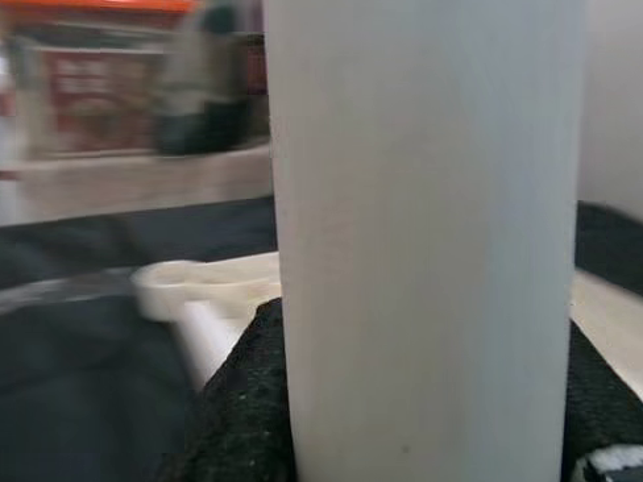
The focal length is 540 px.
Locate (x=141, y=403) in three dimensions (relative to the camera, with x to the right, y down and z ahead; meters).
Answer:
(-0.121, 0.110, 0.365)

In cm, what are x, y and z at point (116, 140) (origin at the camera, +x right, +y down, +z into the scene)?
(-36.5, -18.0, 98.5)

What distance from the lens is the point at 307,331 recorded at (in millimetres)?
58

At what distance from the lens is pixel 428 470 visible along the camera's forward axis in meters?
0.053

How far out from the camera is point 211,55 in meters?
1.005

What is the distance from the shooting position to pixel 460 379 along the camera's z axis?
0.053 meters

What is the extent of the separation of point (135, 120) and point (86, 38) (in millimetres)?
147

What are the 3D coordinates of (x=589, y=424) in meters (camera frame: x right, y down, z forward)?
(0.030, 0.021, 0.057)

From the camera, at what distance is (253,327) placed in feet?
0.250

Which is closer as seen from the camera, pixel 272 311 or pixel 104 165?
pixel 272 311

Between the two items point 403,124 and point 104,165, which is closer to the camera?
point 403,124

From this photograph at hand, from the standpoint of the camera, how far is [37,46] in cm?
90.2

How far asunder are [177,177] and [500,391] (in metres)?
1.013

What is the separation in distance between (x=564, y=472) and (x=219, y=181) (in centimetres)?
102.4

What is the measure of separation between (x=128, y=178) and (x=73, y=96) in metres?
0.159

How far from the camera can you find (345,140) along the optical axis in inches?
2.31

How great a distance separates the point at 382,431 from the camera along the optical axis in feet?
0.177

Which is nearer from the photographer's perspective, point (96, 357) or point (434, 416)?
point (434, 416)

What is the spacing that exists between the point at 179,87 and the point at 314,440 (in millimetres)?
999

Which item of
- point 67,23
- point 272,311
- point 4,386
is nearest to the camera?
point 272,311

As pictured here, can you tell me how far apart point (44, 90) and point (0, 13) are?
0.395 ft

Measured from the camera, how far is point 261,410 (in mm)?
61

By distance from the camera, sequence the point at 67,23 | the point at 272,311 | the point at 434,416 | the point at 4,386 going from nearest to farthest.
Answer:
the point at 434,416 → the point at 272,311 → the point at 4,386 → the point at 67,23
